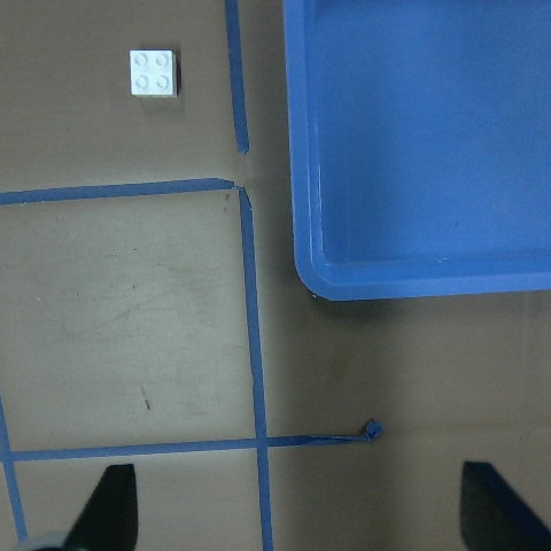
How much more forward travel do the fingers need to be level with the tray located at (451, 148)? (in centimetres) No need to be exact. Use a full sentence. The forward offset of the tray located at (451, 148) from the gripper's fingertips along the gripper's pointing direction is 29 centimetres.
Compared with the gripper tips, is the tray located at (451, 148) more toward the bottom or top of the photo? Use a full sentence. The tray located at (451, 148) is nearer the top of the photo than the gripper tips.
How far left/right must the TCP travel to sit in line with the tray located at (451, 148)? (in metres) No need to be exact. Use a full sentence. The lateral move that lines the hand up with the tray located at (451, 148) is 0.14 metres to the right.
